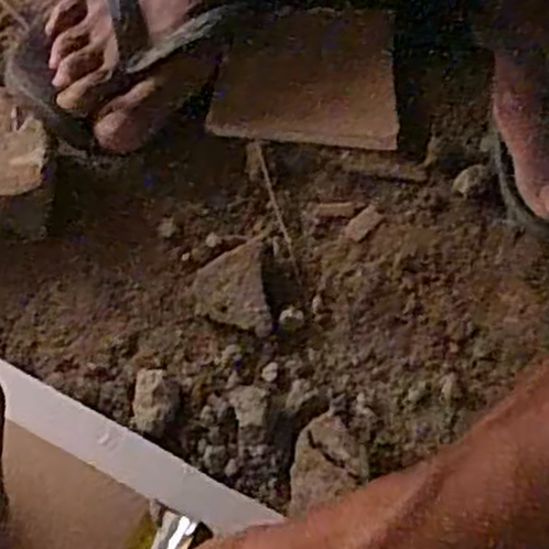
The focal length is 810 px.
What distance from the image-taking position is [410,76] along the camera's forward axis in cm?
46.3

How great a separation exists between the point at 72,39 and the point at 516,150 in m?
0.255

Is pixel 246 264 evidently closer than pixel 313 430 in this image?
No

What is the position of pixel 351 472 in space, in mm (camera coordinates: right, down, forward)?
(32, 81, 358)

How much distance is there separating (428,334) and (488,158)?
0.106 metres

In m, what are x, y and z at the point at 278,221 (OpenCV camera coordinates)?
(0.002, -0.029, 0.429)

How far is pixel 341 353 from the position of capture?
400mm

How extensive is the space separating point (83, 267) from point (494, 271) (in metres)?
0.206

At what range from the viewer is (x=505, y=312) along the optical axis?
40.4 centimetres

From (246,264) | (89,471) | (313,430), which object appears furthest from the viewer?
(246,264)

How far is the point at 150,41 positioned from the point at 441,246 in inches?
7.56

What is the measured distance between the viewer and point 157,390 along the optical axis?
379mm

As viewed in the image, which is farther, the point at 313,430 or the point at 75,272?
the point at 75,272

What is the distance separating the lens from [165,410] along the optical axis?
0.376m

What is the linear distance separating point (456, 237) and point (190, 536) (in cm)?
20.6

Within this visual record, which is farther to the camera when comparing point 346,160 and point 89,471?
point 346,160

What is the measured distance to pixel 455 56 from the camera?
460mm

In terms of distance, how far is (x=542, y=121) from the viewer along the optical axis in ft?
1.421

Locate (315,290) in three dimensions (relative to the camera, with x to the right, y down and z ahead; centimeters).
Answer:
(2.0, 0.7, 41.4)

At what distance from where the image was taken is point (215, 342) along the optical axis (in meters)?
0.401

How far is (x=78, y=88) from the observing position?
0.421 metres

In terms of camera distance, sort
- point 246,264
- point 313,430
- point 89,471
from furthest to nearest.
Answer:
1. point 246,264
2. point 313,430
3. point 89,471

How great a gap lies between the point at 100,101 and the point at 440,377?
0.726ft
